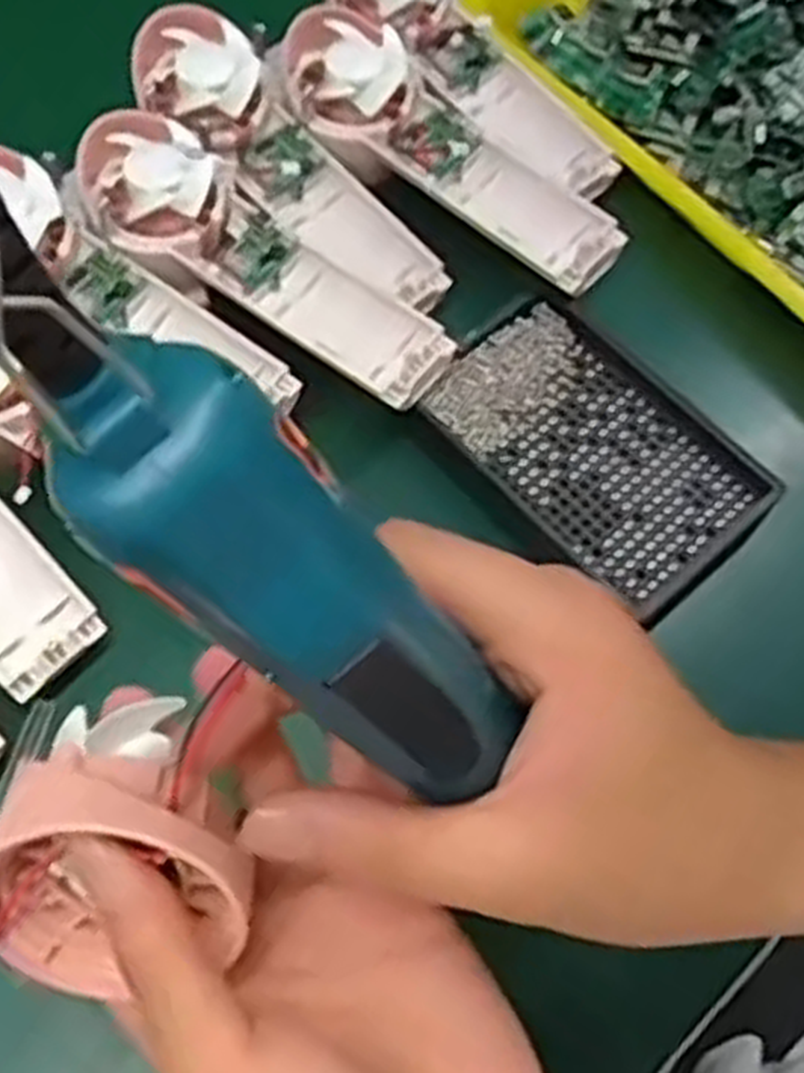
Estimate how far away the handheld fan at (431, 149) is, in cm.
49.4
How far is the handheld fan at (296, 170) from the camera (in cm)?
49.2
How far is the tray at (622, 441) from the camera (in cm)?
45.3
